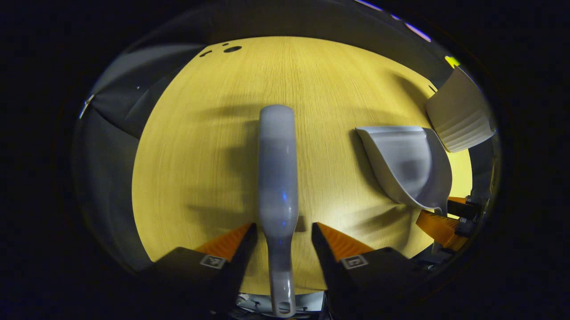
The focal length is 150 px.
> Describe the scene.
A fisheye view shows a pale wood table with dark surroundings. A long grey object with a narrow handle lies between two black and orange gripper fingers, and a grey dustpan-like scoop sits to the right. Another orange and black gripper is partly visible at the lower right, near a pale ridged object at the table's edge.
> Need the closer of the yellow worktop seen at [192, 146] and the spot at [253, 56] to the camera.
yellow worktop seen at [192, 146]
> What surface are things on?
A light wooden tabletop
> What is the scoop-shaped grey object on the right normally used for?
Collecting swept-up dirt
